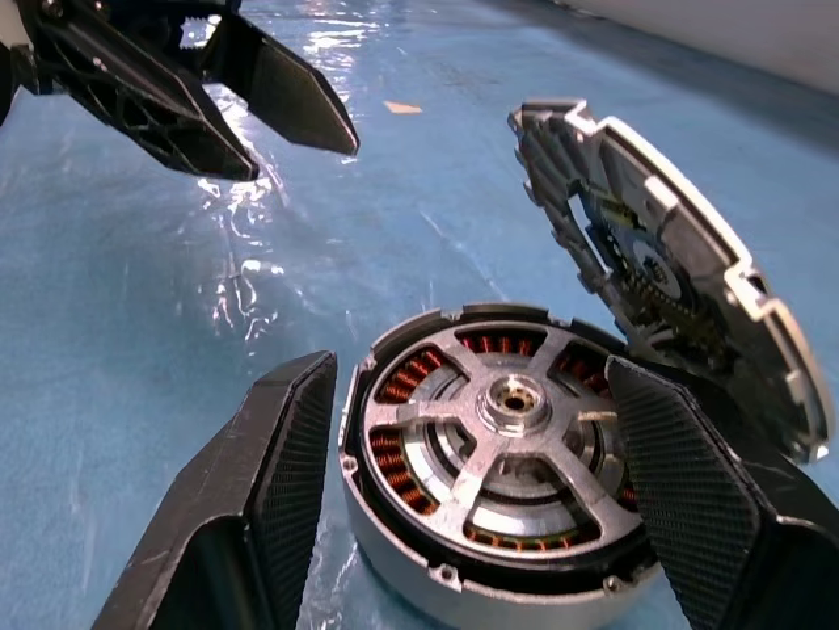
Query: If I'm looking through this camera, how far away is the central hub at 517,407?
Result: 13.3 cm
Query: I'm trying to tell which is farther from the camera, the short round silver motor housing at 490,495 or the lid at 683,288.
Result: the short round silver motor housing
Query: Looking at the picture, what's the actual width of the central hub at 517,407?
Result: 1.7 cm
